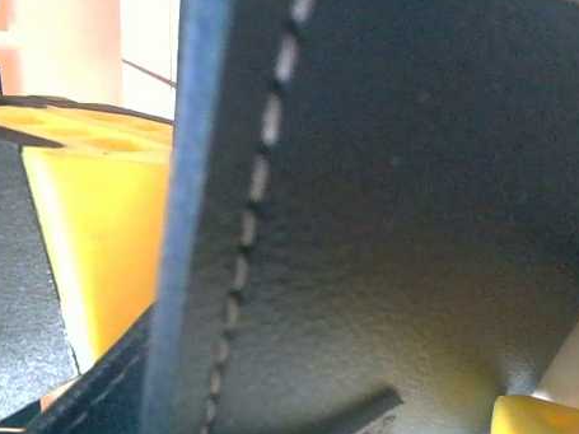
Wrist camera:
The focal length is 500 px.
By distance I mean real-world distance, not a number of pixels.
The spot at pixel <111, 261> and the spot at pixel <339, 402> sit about 4cm from each other.
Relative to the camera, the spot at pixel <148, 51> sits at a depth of 40cm.
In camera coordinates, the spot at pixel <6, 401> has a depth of 9cm.
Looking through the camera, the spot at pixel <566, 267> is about 7cm away.
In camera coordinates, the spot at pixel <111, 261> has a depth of 8cm.
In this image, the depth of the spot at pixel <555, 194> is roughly 6cm.
